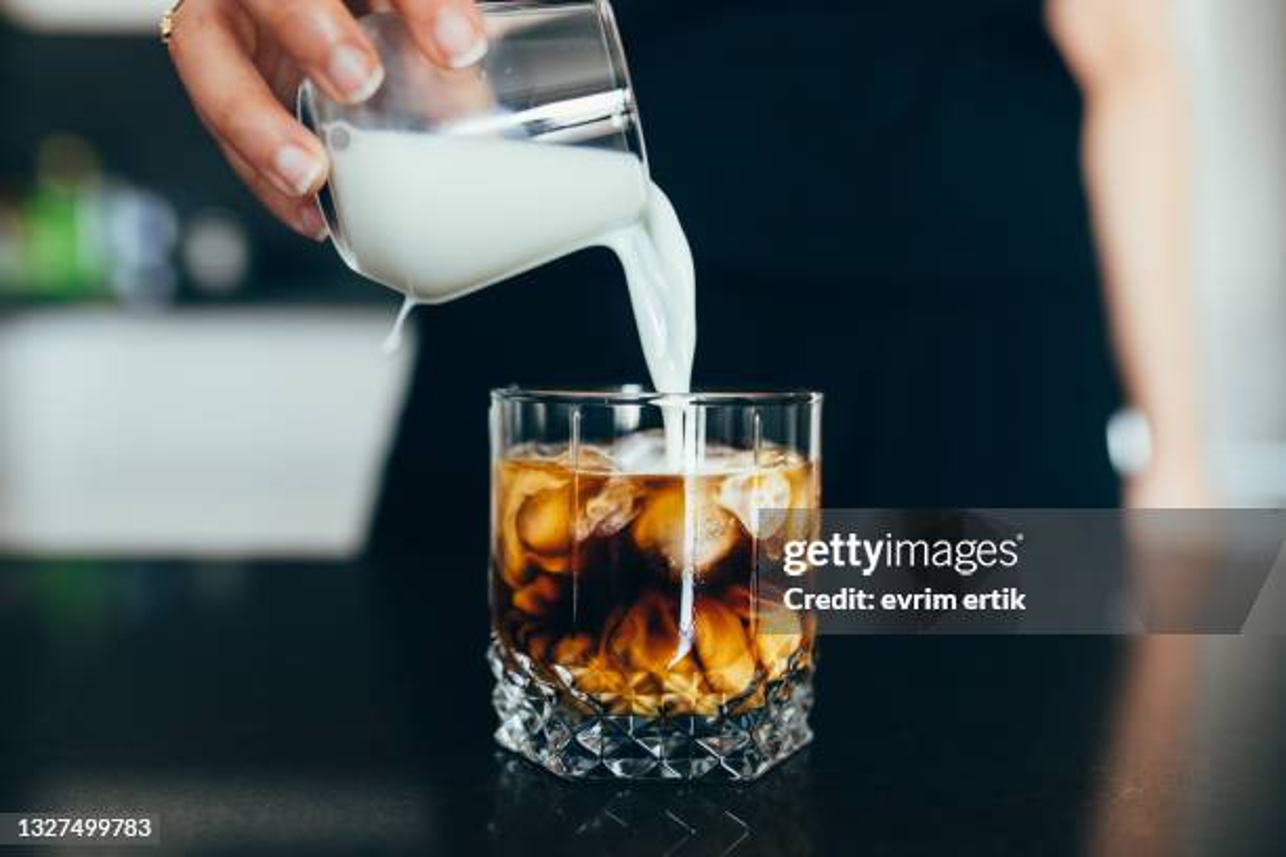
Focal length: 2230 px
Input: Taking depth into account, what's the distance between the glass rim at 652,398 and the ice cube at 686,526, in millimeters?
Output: about 33 mm
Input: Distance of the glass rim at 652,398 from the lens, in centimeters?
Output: about 55.2 cm
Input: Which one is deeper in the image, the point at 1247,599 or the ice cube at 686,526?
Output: the point at 1247,599
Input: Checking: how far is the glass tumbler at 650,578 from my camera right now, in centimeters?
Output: about 55.1 cm
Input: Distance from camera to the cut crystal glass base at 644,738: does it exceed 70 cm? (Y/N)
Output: N
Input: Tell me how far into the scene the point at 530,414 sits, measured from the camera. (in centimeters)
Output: about 57.3 cm
